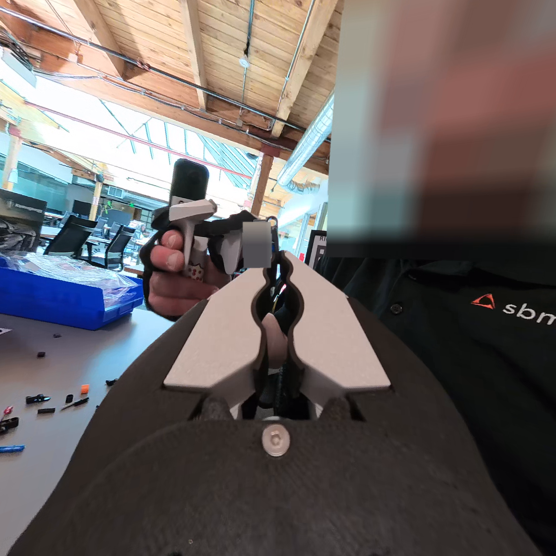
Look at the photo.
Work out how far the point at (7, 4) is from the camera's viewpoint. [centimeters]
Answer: Close to 299.2 cm.
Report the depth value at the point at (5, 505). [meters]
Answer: Depth: 0.191 m.
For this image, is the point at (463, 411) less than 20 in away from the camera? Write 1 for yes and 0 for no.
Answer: 1
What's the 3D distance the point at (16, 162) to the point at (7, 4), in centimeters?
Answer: roughly 297.6 cm
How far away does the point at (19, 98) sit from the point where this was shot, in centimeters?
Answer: 445.4 cm, roughly.
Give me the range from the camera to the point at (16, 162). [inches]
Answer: 192.9 in or so.
